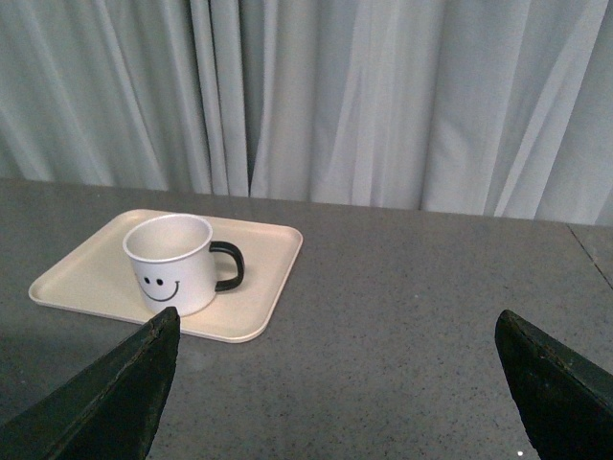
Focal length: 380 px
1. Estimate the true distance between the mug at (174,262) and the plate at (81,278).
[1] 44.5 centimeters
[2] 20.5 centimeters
[2] 20.5 centimeters
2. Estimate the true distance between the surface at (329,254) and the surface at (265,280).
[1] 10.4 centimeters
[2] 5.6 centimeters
[1] 10.4 centimeters
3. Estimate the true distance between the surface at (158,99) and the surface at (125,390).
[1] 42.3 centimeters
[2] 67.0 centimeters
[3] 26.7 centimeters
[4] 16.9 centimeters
[2] 67.0 centimeters
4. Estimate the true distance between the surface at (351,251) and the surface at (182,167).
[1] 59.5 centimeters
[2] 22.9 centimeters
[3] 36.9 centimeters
[3] 36.9 centimeters
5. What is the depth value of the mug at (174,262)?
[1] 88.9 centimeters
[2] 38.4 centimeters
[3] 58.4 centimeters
[2] 38.4 centimeters
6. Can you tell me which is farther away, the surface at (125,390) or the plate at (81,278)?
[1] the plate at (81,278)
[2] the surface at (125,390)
[1] the plate at (81,278)
